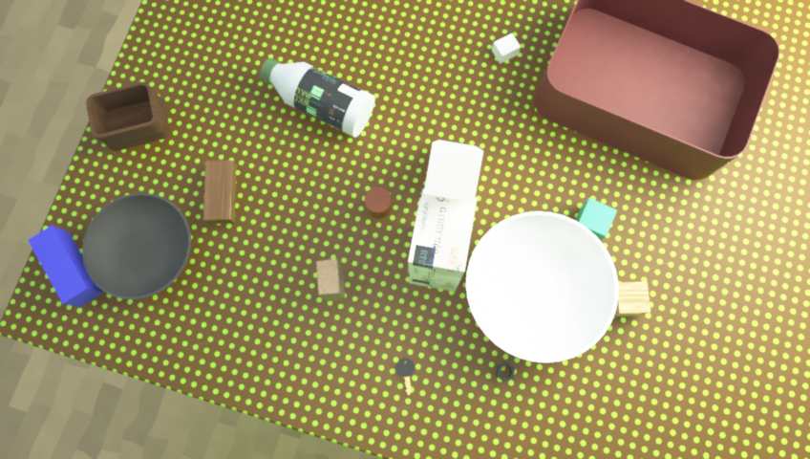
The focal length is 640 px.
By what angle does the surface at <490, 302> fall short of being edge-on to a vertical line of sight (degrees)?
54
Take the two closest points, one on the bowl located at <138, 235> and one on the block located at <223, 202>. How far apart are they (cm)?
1.8
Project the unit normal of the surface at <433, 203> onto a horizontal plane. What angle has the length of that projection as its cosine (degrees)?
90
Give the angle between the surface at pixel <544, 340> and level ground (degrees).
41
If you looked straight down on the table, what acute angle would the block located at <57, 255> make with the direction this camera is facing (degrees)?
32
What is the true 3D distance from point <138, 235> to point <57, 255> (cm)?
9.0
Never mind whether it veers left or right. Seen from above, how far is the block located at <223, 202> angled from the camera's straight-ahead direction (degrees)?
0
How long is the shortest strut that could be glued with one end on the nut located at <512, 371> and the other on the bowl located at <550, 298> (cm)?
2.3
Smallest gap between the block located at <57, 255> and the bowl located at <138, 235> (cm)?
0.5
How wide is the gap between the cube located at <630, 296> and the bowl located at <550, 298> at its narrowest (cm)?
1.1
